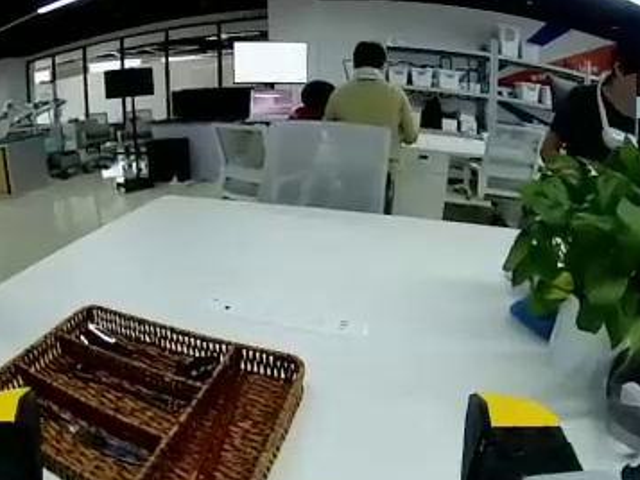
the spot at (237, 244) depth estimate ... 88 centimeters
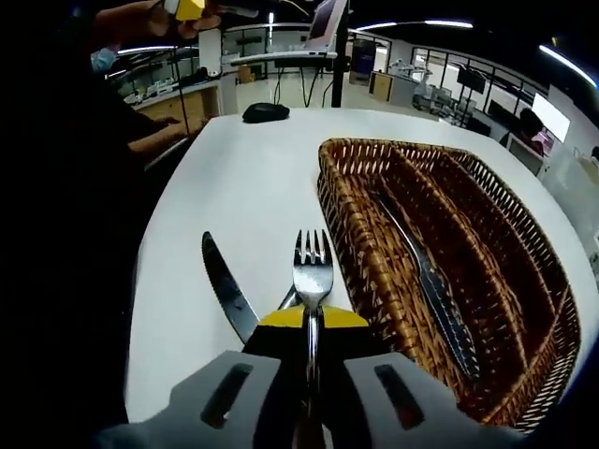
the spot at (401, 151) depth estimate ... 21 centimeters
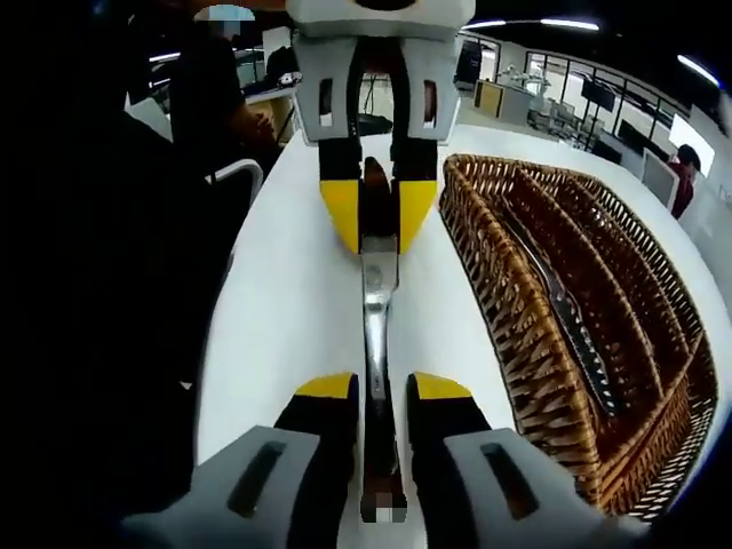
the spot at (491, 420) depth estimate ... 10 centimeters
